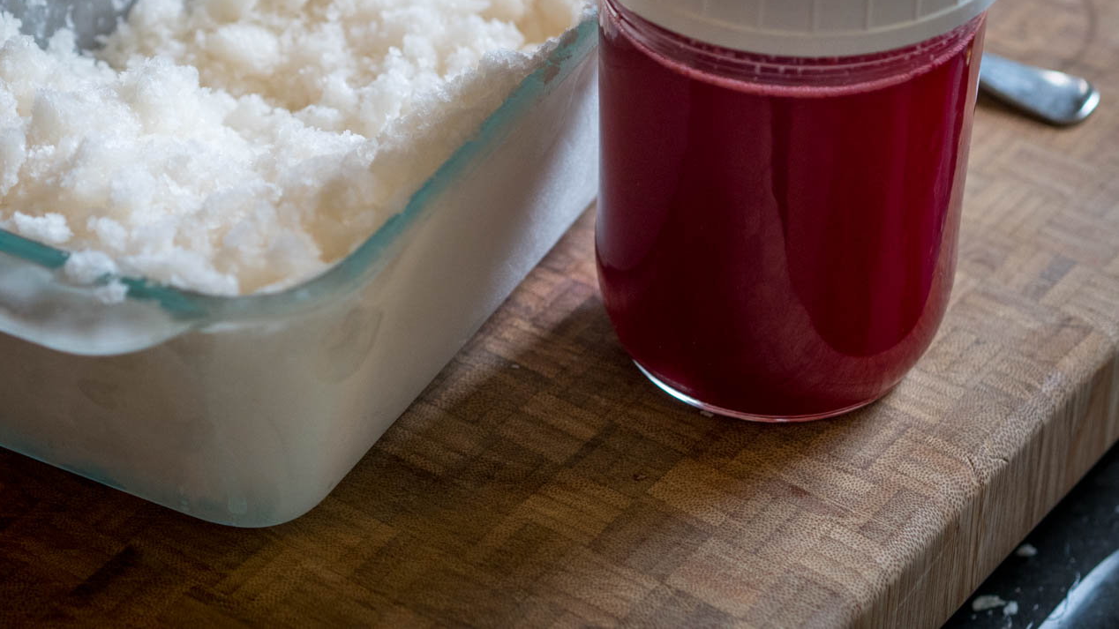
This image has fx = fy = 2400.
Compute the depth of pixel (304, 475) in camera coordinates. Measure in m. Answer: Around 0.520 meters.
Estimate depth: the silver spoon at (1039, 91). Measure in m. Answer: Around 0.653 meters.
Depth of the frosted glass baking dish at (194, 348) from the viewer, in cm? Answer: Looks like 49.0 centimeters.
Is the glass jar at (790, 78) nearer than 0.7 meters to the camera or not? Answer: yes
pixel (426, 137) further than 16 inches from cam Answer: yes
